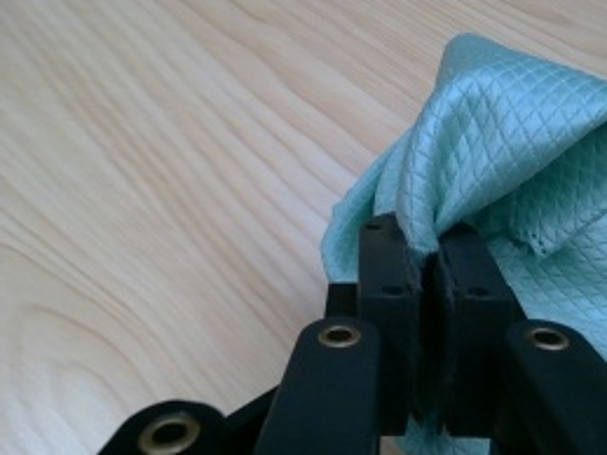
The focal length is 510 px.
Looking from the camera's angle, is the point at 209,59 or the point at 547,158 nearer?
the point at 547,158

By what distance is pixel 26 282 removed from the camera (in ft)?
0.512

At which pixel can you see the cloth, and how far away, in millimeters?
(530, 137), 85 millimeters

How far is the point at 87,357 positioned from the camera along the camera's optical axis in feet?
0.464

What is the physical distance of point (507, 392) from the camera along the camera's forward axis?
67mm

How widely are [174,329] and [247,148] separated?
0.066 meters

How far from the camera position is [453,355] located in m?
0.074

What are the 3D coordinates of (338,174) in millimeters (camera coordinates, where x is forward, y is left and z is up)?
(169, -12, 17)

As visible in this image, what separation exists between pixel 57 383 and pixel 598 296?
0.139 meters

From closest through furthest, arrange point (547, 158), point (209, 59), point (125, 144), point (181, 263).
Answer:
1. point (547, 158)
2. point (181, 263)
3. point (125, 144)
4. point (209, 59)

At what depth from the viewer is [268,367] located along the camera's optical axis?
13.5 cm

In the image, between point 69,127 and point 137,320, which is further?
point 69,127

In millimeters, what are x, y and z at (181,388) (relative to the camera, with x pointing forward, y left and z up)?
(134, 31, -41)

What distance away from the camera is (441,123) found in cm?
9.4

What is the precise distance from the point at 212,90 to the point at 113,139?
39 millimetres

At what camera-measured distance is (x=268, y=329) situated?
0.140m

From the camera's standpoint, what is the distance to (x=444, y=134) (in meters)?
0.094

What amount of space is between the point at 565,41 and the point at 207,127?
148 millimetres
